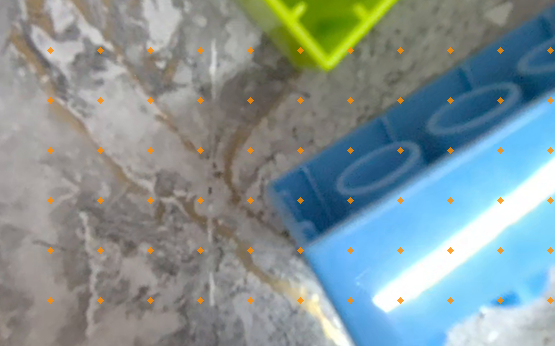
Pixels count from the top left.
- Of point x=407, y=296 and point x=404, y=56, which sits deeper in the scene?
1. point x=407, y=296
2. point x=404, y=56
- 2
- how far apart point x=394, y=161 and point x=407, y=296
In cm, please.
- 1.9 cm
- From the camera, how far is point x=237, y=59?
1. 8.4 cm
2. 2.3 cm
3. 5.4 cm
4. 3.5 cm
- 1
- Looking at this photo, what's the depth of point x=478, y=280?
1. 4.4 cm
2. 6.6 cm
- 2
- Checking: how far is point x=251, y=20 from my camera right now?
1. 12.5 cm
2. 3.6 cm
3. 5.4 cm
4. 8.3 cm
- 4
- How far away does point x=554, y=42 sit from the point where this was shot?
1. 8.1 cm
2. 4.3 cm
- 1
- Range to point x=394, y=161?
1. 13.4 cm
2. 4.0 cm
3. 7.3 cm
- 3
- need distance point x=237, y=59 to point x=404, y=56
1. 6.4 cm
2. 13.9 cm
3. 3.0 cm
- 3
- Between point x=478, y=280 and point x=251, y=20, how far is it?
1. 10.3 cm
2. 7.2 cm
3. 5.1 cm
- 3
